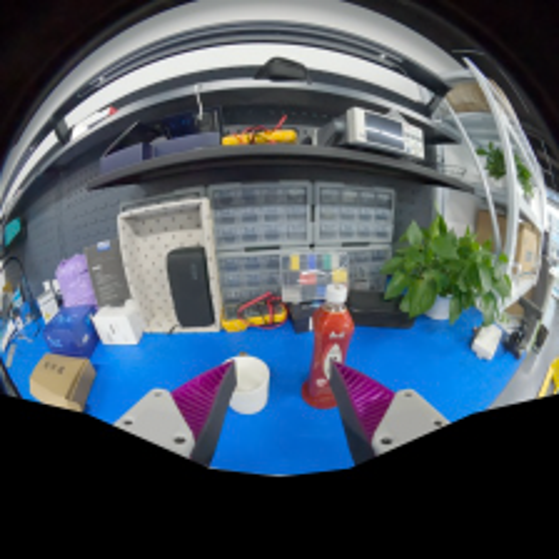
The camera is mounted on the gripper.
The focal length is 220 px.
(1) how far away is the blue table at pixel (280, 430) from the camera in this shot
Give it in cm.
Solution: Around 30 cm.
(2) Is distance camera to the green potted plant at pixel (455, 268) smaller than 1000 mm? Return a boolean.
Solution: True
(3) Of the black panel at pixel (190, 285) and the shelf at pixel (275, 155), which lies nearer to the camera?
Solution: The shelf.
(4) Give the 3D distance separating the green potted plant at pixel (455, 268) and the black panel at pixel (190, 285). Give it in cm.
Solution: Around 71 cm.
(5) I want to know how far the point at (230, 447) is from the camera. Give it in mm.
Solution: Around 261 mm.
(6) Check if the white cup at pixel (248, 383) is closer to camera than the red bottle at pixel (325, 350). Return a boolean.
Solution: False
